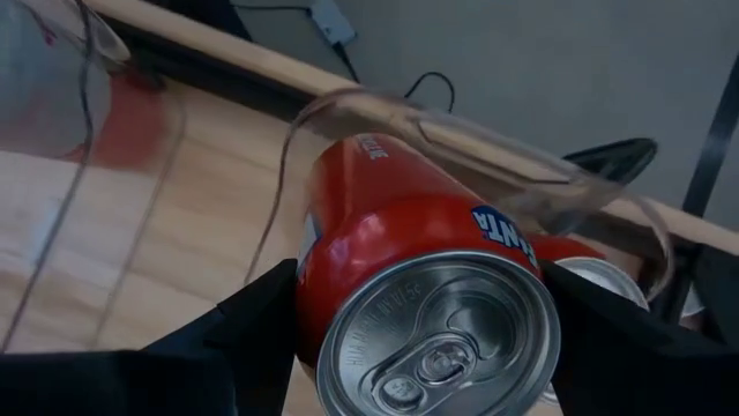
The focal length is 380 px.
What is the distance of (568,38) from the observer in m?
1.100

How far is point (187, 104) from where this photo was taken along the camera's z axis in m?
0.255

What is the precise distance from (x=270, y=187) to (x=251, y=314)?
0.639 ft

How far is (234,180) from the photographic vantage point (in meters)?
0.255

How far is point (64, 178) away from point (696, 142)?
4.828 feet

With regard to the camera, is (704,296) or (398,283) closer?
(398,283)

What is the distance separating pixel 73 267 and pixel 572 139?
1.179 metres

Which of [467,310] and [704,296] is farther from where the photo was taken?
[704,296]

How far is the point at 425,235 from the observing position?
81mm

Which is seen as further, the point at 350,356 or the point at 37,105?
the point at 37,105

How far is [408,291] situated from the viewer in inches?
3.23

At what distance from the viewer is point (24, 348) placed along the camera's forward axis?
0.816 feet

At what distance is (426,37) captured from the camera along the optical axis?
1.095m

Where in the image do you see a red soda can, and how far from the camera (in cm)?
(398,249), 8.0 cm

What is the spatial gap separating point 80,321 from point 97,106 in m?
0.158

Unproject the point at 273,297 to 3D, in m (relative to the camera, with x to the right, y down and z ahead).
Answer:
(-0.021, 0.018, 0.078)

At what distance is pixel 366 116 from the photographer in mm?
246

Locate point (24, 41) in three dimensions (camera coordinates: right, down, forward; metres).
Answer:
(-0.127, -0.062, 0.135)
